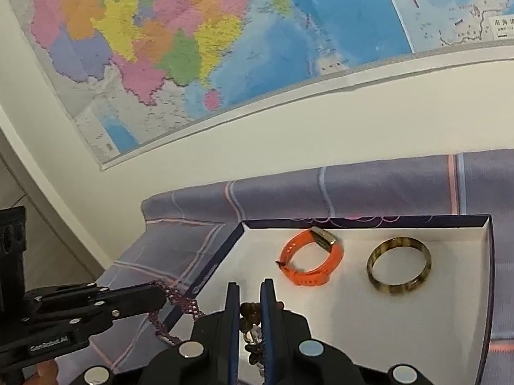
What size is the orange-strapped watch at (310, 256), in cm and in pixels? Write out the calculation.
Real size ≈ 6.3 cm
Edge pixels: (294, 282), (326, 231)
Size in the image = sqrt((326 - 294)^2 + (282 - 231)^2) = 60 px
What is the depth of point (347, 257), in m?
0.294
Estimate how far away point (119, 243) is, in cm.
117.8
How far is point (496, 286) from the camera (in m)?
0.178
